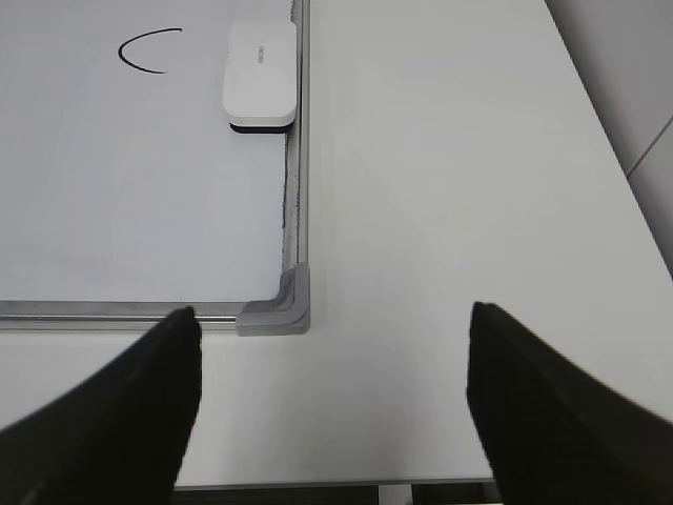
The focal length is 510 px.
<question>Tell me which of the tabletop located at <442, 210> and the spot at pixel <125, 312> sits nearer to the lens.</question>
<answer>The spot at pixel <125, 312>.</answer>
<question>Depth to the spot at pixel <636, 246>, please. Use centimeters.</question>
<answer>40.1 centimeters.</answer>
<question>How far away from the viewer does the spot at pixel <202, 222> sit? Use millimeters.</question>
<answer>382 millimeters.</answer>
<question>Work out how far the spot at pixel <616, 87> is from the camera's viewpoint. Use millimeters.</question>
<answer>496 millimeters.</answer>
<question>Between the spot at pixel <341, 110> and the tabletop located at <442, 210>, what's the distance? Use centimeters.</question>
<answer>13.7 centimeters.</answer>
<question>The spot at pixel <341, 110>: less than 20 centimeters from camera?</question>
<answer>No.</answer>
